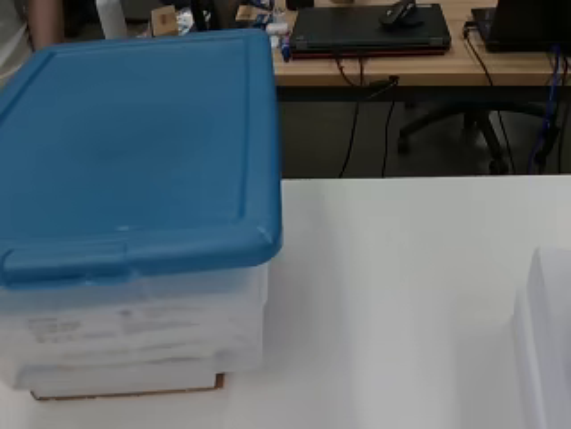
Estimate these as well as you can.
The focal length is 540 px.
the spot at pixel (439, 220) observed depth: 68 centimeters
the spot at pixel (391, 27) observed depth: 124 centimeters
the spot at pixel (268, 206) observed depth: 39 centimeters
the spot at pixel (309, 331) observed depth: 56 centimeters
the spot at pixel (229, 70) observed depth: 58 centimeters
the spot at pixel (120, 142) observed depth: 49 centimeters
